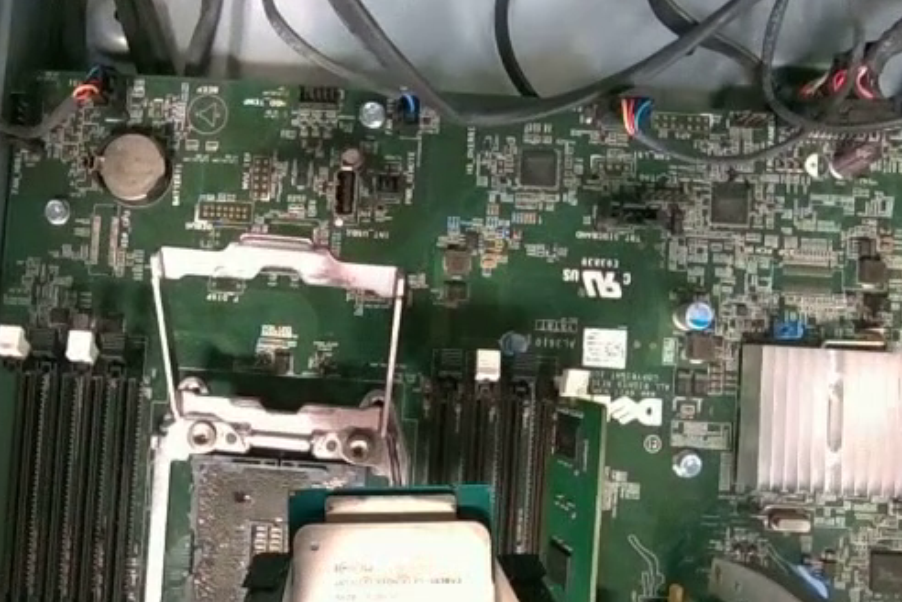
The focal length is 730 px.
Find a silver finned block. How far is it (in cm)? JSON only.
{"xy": [824, 421], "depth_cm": 20.4}
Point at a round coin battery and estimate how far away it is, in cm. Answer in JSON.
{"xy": [132, 167], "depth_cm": 21.8}
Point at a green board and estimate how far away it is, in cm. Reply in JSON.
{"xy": [558, 217], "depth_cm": 22.0}
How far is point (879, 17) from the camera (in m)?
0.223
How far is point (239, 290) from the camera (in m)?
0.221
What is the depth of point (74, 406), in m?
0.219
